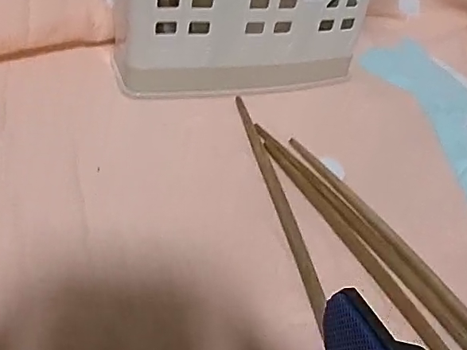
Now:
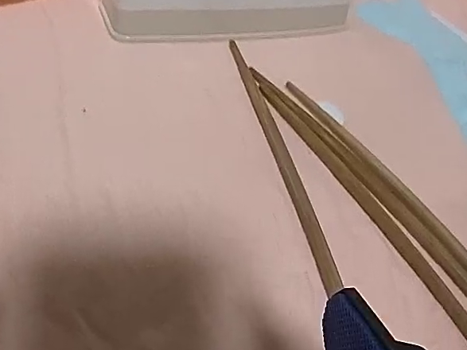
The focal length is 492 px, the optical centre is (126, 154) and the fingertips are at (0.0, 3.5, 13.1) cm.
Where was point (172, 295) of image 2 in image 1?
[179, 347]
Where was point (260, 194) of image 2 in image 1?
[262, 248]
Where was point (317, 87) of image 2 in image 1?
[318, 143]
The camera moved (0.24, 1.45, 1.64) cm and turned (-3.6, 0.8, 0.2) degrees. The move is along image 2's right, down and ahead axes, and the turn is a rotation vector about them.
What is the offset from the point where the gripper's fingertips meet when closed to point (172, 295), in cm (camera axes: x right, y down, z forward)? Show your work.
Same point in image 1: (179, 347)
Lens distortion: too large to triangulate
Depth: about 19.0 cm
Right of the camera: about 1.8 cm
Down from the camera: about 5.6 cm
Offset = (right, down, depth) - fingertips = (1.8, 5.6, 19.0) - (0.0, 3.5, 13.1) = (1.8, 2.1, 5.9) cm
Would closing now pinch that exact spot? no
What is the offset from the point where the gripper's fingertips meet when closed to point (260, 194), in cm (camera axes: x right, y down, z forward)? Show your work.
Same point in image 1: (262, 248)
Lens distortion: too large to triangulate
Depth: about 23.0 cm
Right of the camera: about 6.5 cm
Down from the camera: about 1.9 cm
Offset = (right, down, depth) - fingertips = (6.5, 1.9, 23.0) - (0.0, 3.5, 13.1) = (6.5, -1.6, 9.9) cm
Would closing now pinch that exact spot? no
